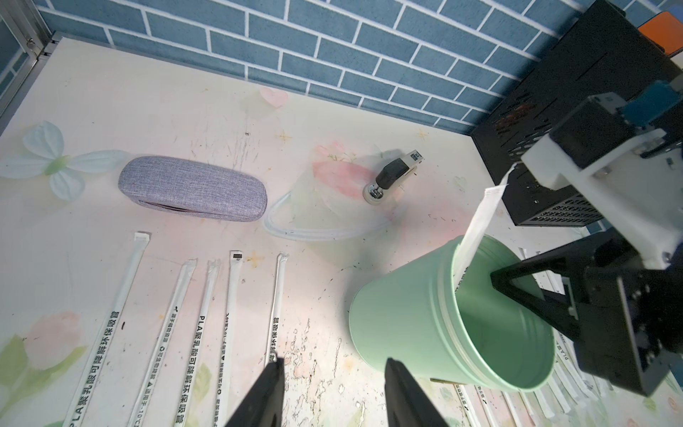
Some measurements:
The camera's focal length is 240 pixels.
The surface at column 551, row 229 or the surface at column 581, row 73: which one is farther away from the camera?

surface at column 551, row 229

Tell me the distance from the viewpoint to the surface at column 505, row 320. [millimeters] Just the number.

213

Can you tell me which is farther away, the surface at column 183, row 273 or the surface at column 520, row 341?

surface at column 183, row 273

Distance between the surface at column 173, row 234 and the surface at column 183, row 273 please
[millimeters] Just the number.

48

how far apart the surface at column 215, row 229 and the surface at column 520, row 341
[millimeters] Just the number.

338

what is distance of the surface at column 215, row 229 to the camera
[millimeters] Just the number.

308

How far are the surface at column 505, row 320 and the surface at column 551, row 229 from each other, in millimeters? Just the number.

509

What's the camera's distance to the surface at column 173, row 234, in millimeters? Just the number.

289

